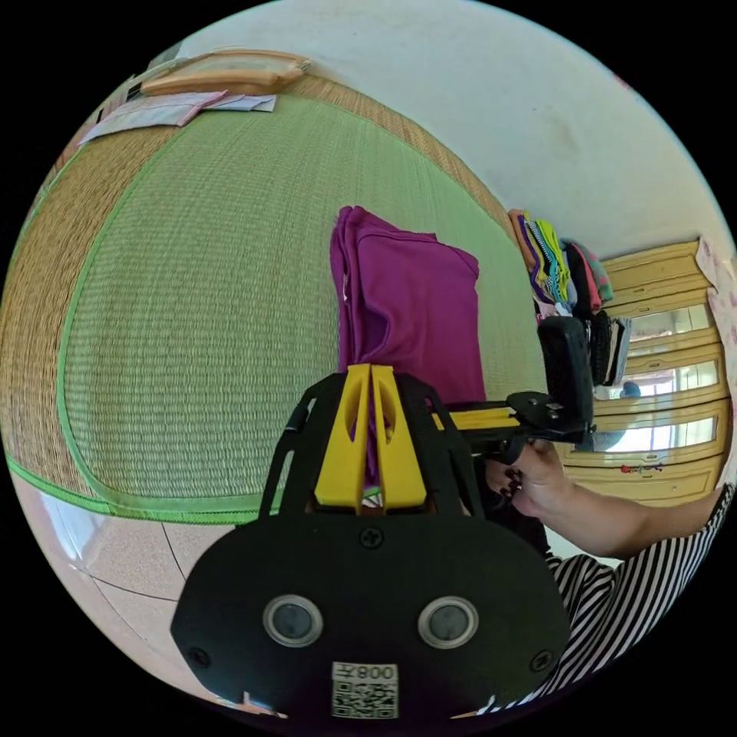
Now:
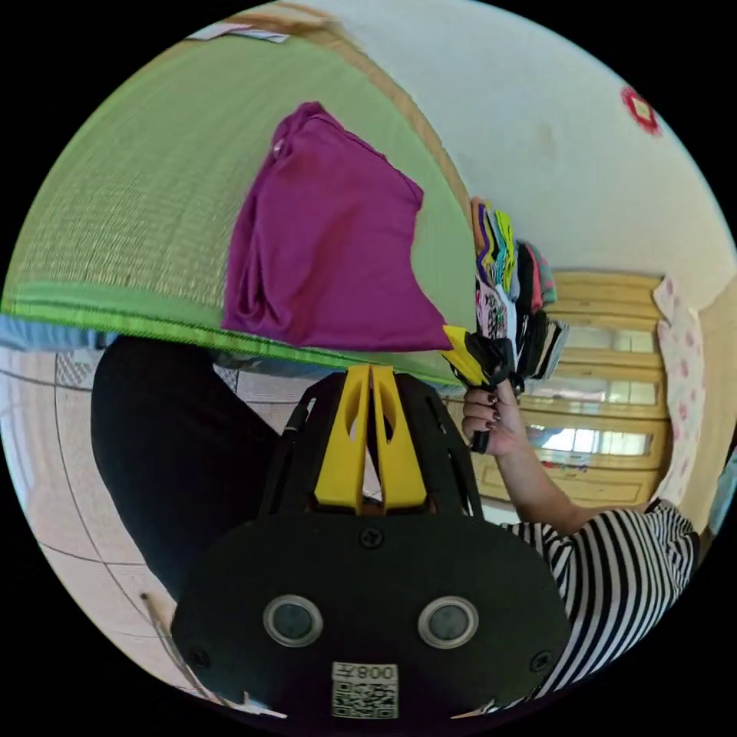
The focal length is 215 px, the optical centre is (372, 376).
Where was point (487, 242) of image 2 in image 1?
[537, 257]
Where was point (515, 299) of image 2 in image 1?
[574, 305]
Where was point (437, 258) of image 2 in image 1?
[502, 312]
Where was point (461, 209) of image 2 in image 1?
[506, 233]
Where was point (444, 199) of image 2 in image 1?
[490, 235]
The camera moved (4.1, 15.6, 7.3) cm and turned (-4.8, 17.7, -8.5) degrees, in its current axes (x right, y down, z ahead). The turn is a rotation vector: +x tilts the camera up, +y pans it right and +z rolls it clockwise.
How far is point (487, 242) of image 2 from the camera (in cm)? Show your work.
In image 1: (537, 257)
Lens distortion: too large to triangulate
Depth ≈ 98.7 cm
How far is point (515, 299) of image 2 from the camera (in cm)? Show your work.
In image 1: (574, 305)
Lens distortion: too large to triangulate
Depth ≈ 136.8 cm
